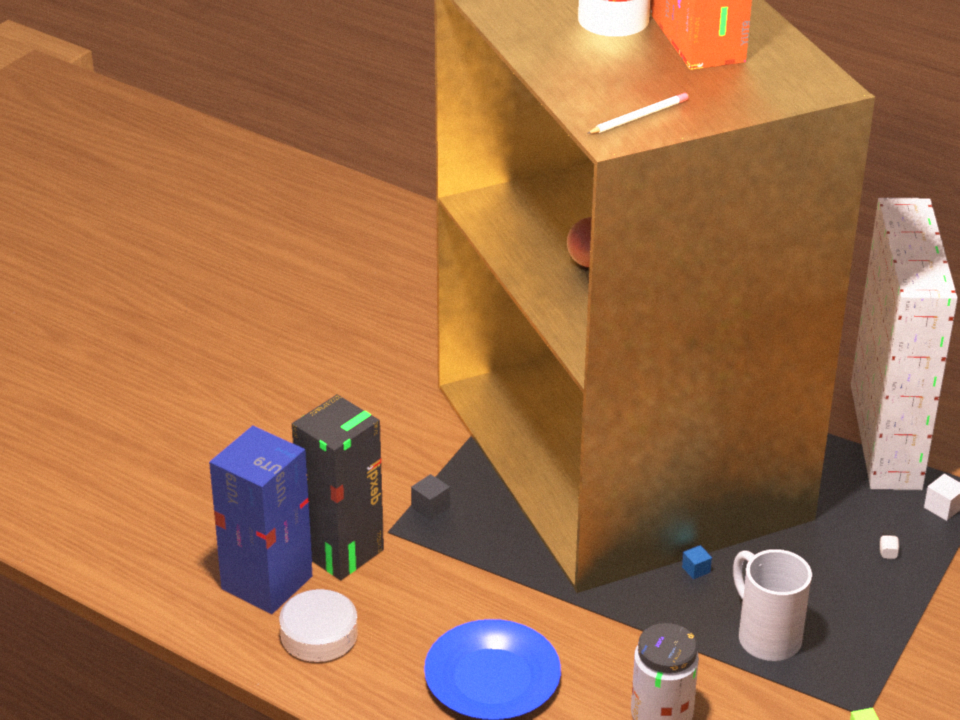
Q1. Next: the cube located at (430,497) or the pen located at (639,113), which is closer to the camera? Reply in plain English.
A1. Pretty sure it's the pen.

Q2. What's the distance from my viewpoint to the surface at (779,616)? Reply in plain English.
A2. The depth is 222 centimeters.

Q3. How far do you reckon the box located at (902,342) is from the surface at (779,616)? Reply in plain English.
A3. approx 36 centimeters

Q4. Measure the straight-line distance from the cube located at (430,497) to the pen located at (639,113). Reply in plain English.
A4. approx 59 centimeters

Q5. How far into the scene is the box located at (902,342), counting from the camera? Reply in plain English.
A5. About 236 centimeters from the camera.

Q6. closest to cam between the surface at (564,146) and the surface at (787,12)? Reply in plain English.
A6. That's the surface at (564,146).

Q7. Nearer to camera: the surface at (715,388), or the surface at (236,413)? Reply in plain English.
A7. The surface at (715,388) is closest.

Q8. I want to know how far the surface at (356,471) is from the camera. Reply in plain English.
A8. Depth: 229 centimeters.

